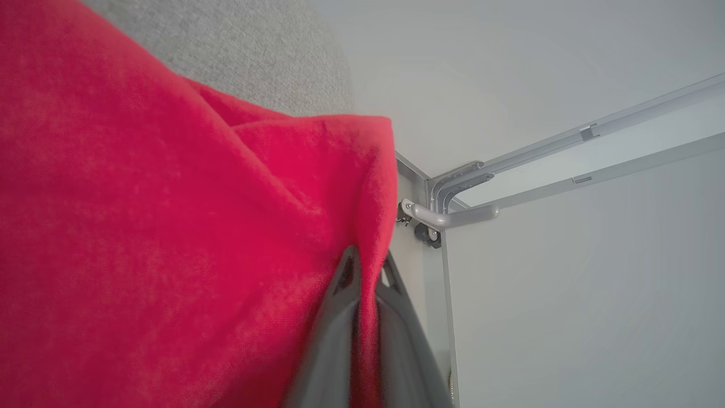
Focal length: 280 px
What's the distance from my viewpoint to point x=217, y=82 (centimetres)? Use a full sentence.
Point x=217, y=82 is at a depth of 12.0 cm.
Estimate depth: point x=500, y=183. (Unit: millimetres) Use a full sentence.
The camera is separated from point x=500, y=183 by 737 mm.
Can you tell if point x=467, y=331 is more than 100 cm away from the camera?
No
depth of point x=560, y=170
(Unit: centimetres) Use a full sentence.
The distance from the camera to point x=560, y=170 is 62.9 cm.
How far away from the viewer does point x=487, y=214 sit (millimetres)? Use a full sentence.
The camera sees point x=487, y=214 at a depth of 683 mm.
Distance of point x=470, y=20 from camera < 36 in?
Yes
